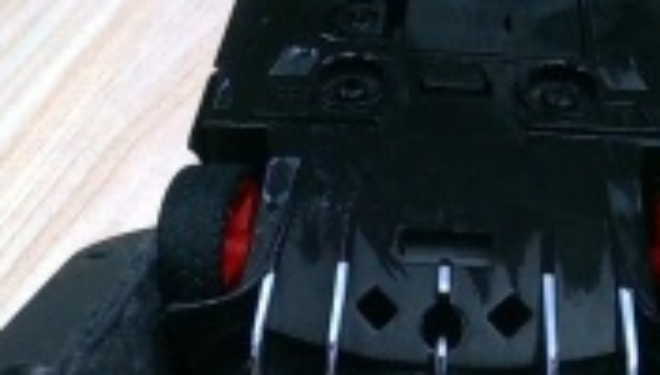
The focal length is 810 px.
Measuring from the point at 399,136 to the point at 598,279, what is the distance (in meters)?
0.025

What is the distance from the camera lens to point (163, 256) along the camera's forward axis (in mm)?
83

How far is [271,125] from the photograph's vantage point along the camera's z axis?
0.293 feet

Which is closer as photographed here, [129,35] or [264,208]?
[264,208]

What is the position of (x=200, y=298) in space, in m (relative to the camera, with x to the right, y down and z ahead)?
(-0.013, 0.011, 0.082)

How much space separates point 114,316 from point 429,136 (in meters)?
0.036

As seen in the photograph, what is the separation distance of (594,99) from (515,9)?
1.7cm

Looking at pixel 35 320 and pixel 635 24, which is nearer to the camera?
pixel 35 320

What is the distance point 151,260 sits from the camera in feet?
0.273

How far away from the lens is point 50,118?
168 mm

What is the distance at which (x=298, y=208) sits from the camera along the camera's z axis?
82 mm

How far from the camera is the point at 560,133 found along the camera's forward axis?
85mm

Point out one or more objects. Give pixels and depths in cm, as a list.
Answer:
- black toy car (448,245): 7.7 cm

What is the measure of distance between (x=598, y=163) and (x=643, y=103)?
0.010 metres

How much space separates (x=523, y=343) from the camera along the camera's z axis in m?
0.071

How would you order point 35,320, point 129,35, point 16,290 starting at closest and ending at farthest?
1. point 35,320
2. point 16,290
3. point 129,35

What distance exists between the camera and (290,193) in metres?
0.083

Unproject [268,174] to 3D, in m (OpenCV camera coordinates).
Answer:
(-0.006, -0.001, 0.085)
